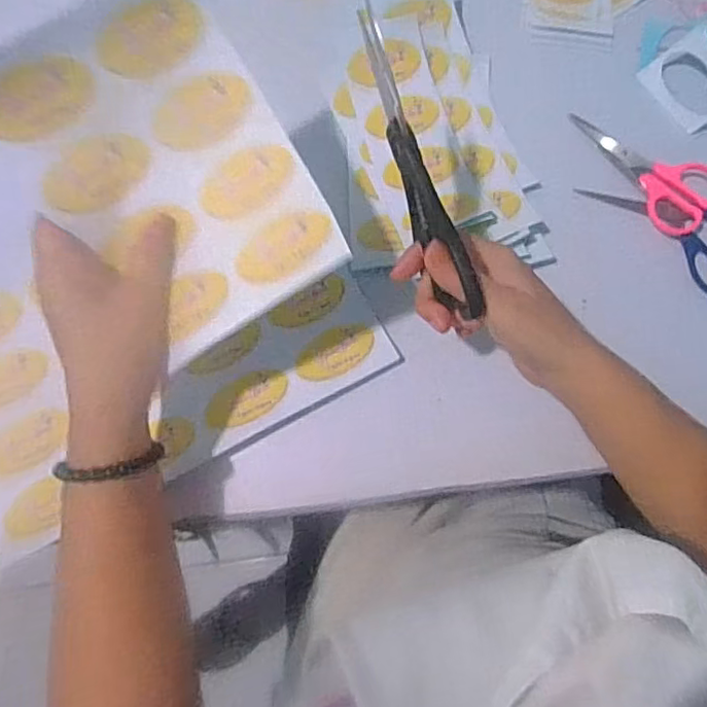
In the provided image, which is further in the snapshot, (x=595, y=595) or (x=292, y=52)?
(x=292, y=52)

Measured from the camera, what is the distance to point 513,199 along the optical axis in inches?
18.91

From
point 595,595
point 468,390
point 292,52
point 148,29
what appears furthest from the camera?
point 292,52

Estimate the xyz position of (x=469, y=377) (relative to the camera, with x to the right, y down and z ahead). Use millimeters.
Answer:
(91, 16, 469)

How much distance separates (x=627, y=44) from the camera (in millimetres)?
526

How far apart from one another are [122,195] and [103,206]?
0.043ft

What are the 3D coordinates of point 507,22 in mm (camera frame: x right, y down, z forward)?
(143, -306, 534)

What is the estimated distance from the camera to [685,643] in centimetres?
27.4

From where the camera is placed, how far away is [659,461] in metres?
0.359

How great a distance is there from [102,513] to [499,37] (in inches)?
19.14

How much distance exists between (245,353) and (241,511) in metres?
0.113

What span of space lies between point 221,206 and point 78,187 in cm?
8.0

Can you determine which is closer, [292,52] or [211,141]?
[211,141]

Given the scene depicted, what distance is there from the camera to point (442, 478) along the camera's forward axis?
0.471m

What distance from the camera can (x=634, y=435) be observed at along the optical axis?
14.14 inches

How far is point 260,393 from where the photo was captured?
47.8 cm

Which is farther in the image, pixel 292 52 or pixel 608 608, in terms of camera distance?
pixel 292 52

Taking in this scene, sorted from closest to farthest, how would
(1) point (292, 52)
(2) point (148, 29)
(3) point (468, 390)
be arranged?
(2) point (148, 29) → (3) point (468, 390) → (1) point (292, 52)

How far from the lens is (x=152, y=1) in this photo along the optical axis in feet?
1.188

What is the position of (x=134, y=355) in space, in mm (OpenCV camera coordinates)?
(-127, -2, 394)

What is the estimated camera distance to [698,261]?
0.481 m

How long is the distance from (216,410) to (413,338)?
15.3 centimetres

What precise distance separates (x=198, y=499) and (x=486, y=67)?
0.422 metres
